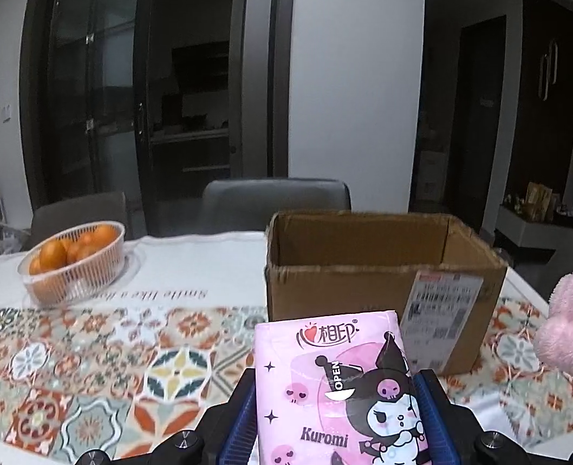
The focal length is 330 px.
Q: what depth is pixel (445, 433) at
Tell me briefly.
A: From where the picture was taken, pixel (445, 433) is about 65 millimeters away.
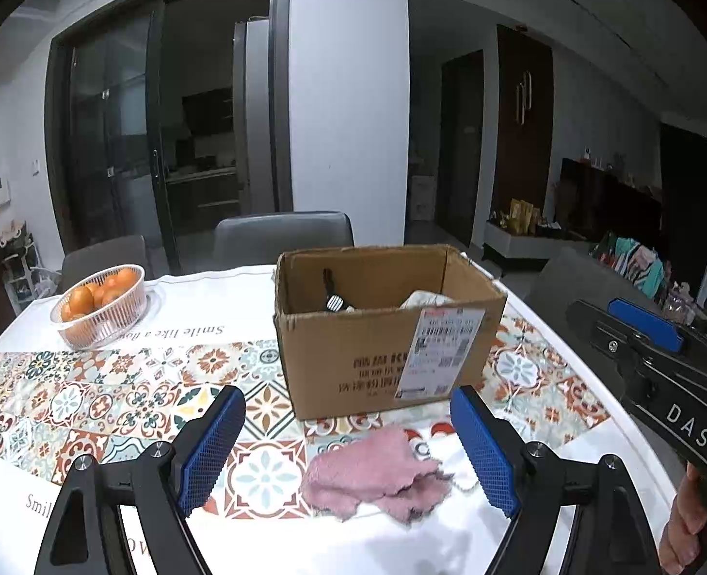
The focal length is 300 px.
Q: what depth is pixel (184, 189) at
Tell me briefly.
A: From where the picture was taken, pixel (184, 189) is about 2897 millimeters away.
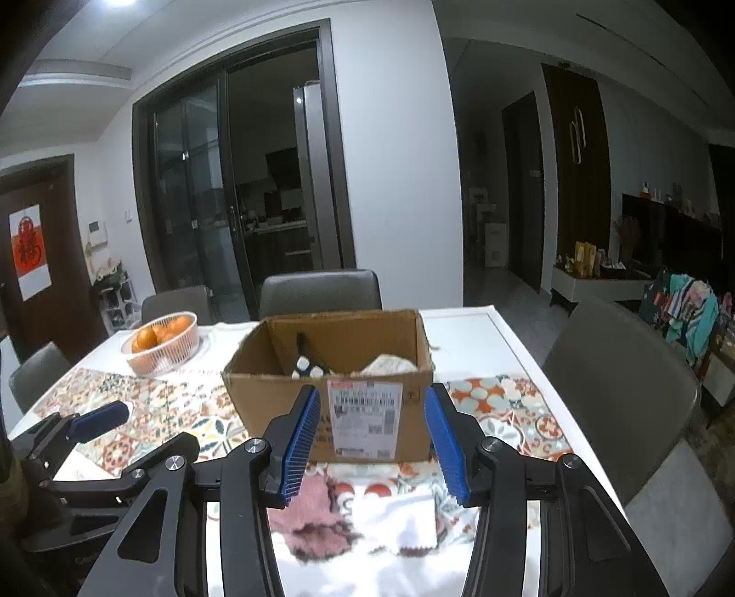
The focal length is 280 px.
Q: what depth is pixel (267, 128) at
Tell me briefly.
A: From where the picture was taken, pixel (267, 128) is about 2880 millimeters away.
